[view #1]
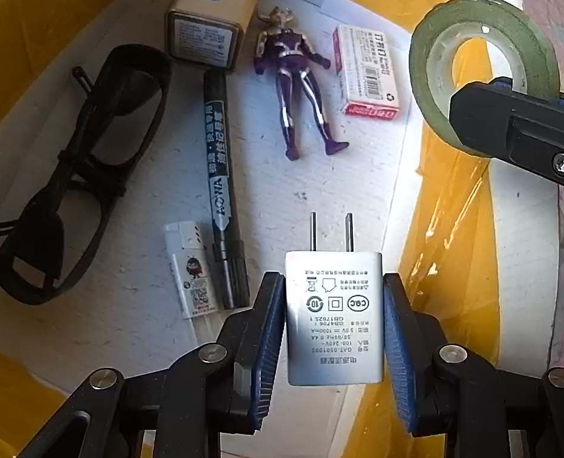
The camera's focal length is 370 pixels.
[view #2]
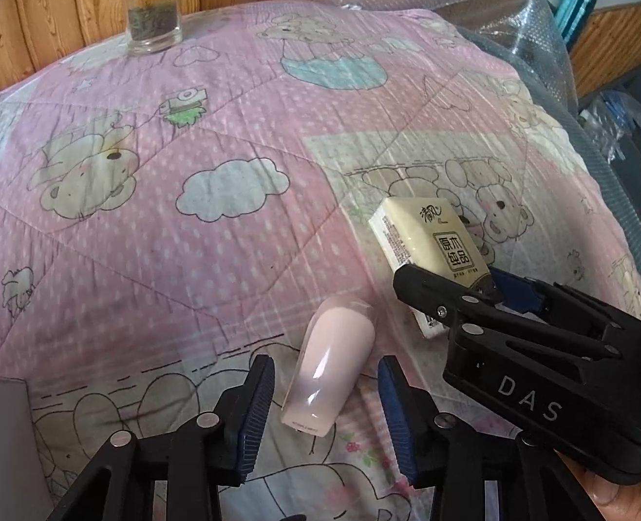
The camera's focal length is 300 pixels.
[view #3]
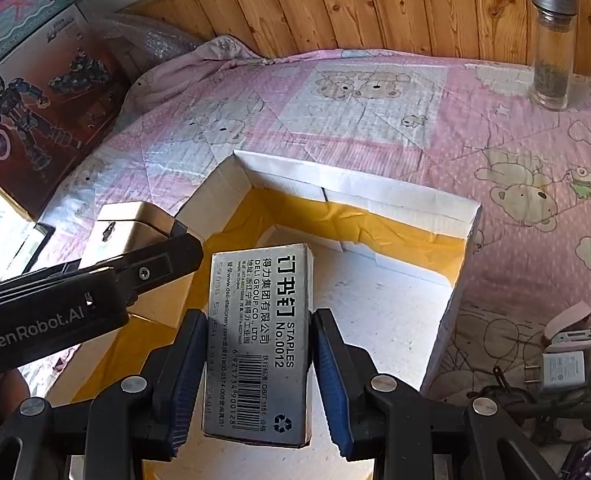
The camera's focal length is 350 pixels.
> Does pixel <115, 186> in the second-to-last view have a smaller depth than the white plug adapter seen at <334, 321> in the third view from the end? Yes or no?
no
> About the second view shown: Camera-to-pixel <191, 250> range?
around 14.9 cm
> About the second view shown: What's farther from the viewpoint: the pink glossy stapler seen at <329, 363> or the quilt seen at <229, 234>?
the quilt
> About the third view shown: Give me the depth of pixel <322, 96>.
around 54.1 cm
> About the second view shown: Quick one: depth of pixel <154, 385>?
around 11.6 cm
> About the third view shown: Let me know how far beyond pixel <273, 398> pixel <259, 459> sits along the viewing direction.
around 15.9 cm
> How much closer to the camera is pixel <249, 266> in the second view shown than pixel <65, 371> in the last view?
7.3 cm
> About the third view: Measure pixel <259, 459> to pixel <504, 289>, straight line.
around 26.8 cm
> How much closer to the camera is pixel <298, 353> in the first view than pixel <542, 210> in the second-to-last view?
12.4 cm
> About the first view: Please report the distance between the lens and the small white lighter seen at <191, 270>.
around 17.6 cm
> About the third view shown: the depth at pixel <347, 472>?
around 23.3 cm
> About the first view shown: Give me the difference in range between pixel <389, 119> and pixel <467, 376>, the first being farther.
around 16.0 cm
